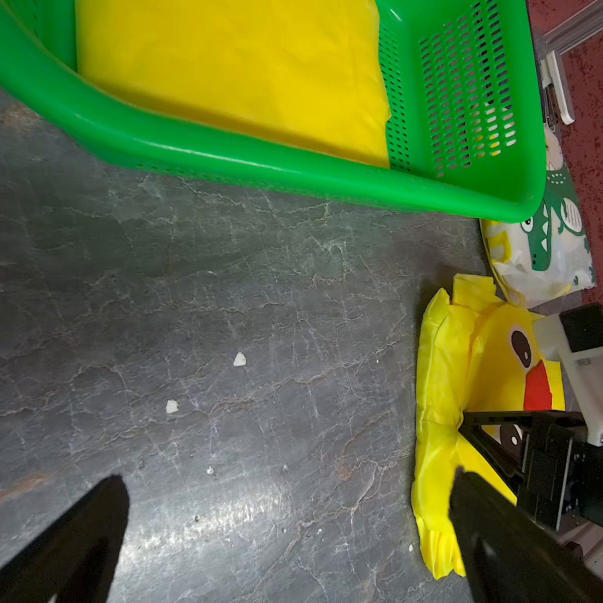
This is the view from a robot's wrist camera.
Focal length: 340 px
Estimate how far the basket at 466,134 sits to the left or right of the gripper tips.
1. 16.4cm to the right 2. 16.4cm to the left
1
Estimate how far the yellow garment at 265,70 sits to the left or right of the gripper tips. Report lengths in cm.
1.6cm to the left
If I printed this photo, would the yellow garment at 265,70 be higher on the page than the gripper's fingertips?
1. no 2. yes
2
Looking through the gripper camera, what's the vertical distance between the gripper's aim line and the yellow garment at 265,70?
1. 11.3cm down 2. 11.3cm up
2
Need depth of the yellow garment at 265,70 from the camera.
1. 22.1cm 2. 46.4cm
1
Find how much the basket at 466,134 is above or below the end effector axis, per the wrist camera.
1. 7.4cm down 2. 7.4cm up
2
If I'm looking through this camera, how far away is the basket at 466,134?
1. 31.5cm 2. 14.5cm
1
